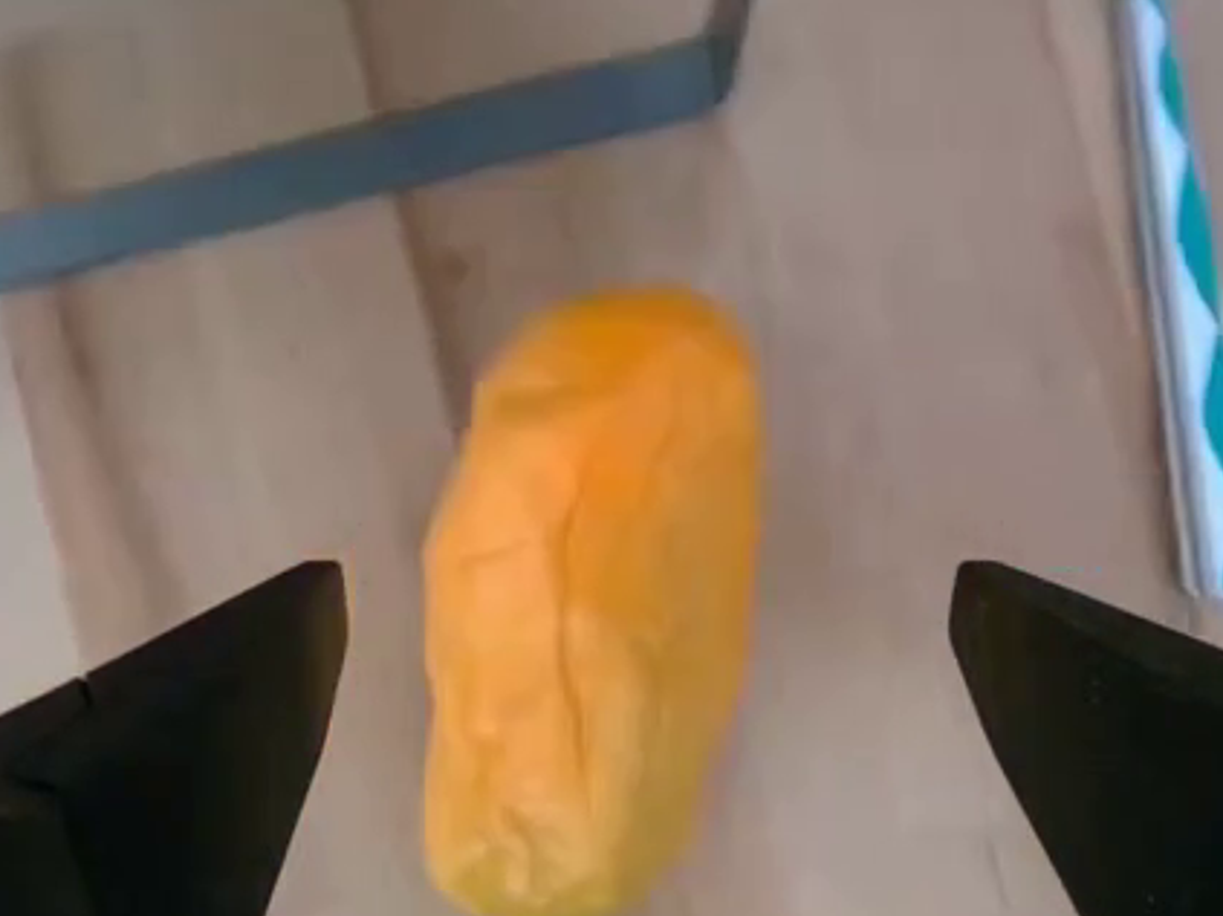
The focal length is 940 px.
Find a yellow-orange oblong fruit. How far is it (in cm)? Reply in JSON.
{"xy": [594, 599], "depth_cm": 14.1}
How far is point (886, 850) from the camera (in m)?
0.189
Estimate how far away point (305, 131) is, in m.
0.200
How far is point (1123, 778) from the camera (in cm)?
7.9
